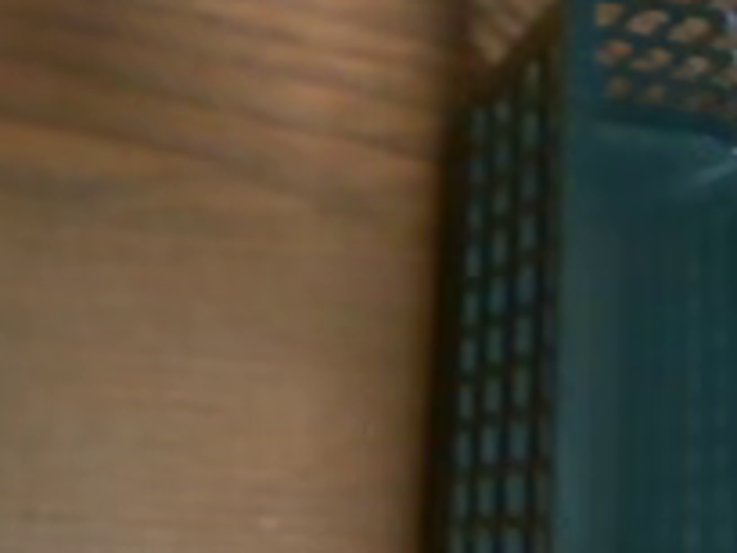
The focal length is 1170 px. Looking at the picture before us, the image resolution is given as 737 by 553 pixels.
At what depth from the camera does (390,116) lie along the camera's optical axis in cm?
33.9

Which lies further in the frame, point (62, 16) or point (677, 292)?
point (677, 292)

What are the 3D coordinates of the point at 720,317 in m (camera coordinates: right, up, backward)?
(0.098, -0.013, -0.361)

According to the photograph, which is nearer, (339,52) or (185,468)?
(185,468)

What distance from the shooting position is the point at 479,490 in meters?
0.288

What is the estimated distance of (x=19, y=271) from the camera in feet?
0.946

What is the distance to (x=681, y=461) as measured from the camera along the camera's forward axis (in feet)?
1.134

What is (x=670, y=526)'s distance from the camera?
0.340m

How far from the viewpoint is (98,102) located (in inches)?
12.04

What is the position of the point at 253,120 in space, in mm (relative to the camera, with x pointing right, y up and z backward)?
(-32, 43, -322)

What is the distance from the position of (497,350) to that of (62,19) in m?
0.142

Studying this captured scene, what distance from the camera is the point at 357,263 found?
0.326 meters

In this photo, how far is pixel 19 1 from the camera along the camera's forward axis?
30.3cm

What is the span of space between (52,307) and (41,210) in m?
0.026

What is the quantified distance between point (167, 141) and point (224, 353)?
0.193 ft

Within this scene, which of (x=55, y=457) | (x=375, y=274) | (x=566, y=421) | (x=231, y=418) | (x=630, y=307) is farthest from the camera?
(x=630, y=307)

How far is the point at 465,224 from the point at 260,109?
0.063 meters

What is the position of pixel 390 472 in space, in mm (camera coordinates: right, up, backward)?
(5, -52, -317)

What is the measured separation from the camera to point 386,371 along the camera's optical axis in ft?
1.058

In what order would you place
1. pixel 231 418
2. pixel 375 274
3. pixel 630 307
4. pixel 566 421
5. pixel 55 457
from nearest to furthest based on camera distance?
pixel 566 421 → pixel 55 457 → pixel 231 418 → pixel 375 274 → pixel 630 307

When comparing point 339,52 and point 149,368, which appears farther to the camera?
point 339,52

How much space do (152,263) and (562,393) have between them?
0.364ft

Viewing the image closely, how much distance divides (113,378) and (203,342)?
26mm
